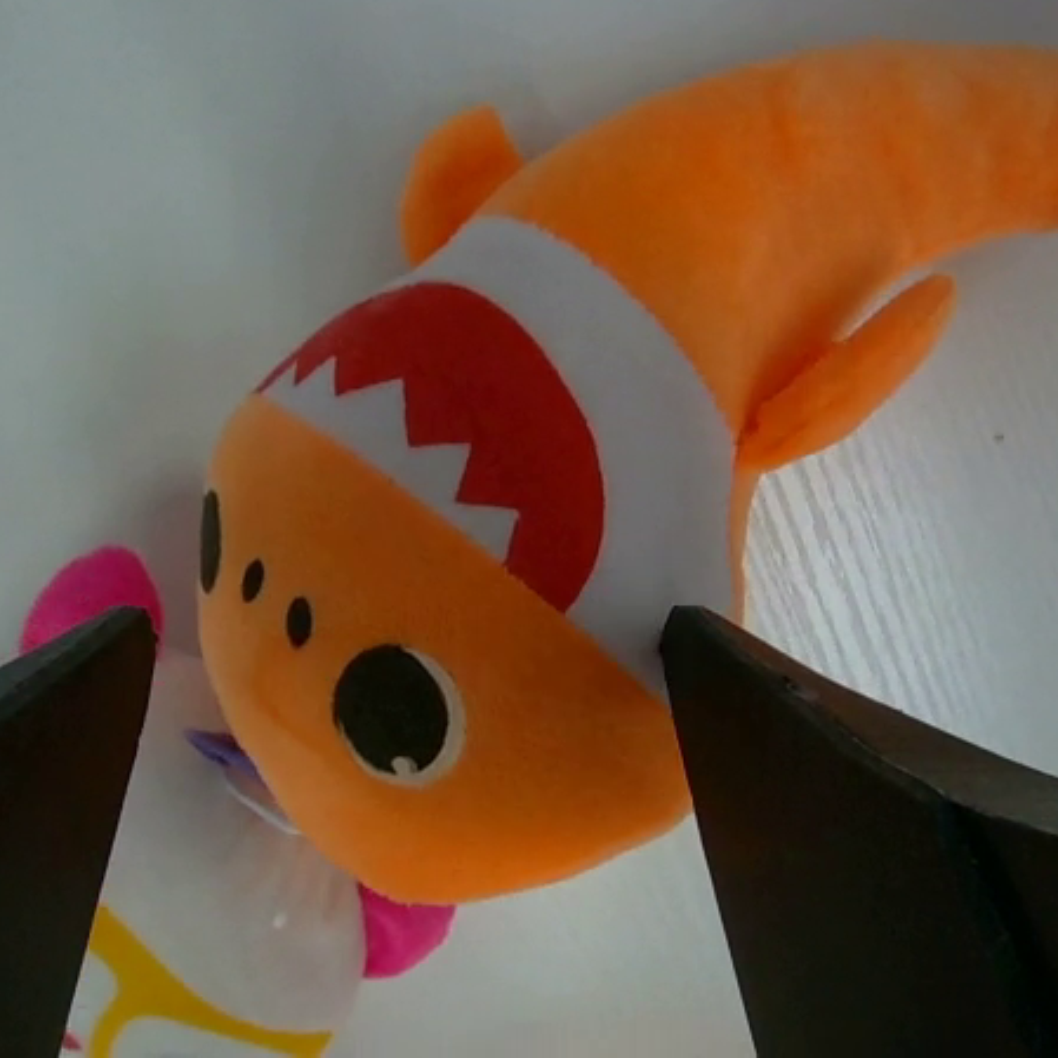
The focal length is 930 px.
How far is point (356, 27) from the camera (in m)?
0.23
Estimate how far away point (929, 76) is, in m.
0.17
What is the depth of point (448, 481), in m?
0.14
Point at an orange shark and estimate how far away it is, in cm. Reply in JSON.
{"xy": [467, 503], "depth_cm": 14.4}
